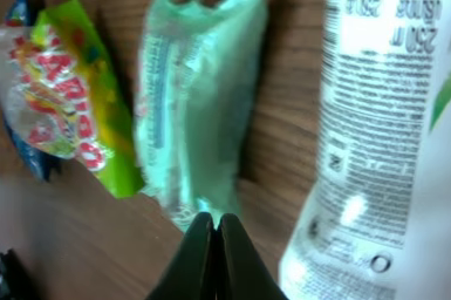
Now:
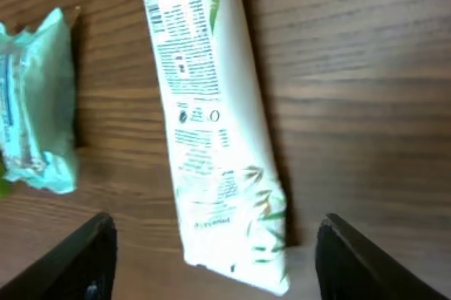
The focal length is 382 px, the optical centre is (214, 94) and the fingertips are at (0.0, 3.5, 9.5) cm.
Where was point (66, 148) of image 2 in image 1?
[228, 192]
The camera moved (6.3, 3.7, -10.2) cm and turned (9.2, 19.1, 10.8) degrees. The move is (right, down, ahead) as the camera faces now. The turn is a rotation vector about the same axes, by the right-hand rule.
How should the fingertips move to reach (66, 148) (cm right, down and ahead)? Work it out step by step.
Match in image 1: (228, 192)
Lens distortion: small
Corrected for the turn = (228, 192) rotated by (-9.2, -19.1, -10.8) degrees = (121, 274)
Parallax in y = 274 - 148 = 126 px
Pixels from centre = 274 - 94 = 180 px
Depth = (focal length * move down - pixels from centre * move ahead) / parallax = (382 * 3.7 - 180 * (-10.2)) / 126 = (1413.4 - (-1836)) / 126 = 3249.4 / 126 = 25.8 cm
Right of the camera = (x - centre x) * depth / focal length = (66 - 214) * 25.8 / 382 = -10.0 cm
Down from the camera = (y - centre y) * depth / focal length = (148 - 94) * 25.8 / 382 = 3.6 cm
From the fingertips = (right, down, depth) - fingertips = (-10.0, 3.6, 25.8) - (0.0, 3.5, 9.5) = (-10.0, 0.1, 16.3) cm
Is that point where the fingertips would close? no
